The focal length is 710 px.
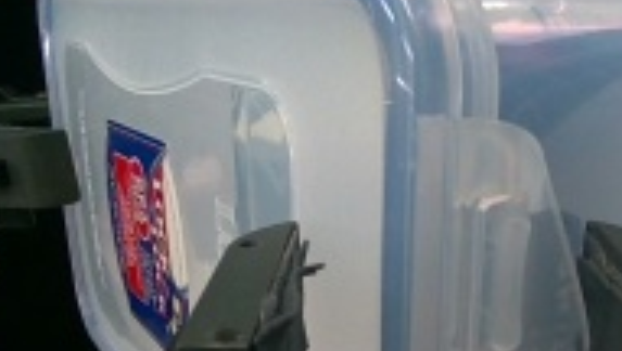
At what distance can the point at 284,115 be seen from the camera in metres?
0.116

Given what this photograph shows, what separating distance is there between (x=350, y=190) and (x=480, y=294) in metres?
0.022

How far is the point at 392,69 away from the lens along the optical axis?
8.4cm

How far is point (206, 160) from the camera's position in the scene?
170mm

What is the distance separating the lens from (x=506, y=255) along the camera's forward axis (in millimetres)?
90

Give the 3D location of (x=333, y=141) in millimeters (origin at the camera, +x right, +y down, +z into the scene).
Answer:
(3, -5, 100)

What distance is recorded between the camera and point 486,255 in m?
0.088

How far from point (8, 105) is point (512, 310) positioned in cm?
26.0

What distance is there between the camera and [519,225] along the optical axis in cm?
9.0

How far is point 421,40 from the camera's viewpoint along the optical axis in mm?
83

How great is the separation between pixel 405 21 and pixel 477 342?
1.63 inches

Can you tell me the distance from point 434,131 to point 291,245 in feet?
0.084

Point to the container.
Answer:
(232, 60)

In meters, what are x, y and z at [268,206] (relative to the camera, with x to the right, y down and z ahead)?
(-0.007, 0.006, 0.131)

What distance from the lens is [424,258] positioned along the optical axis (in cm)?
8.4
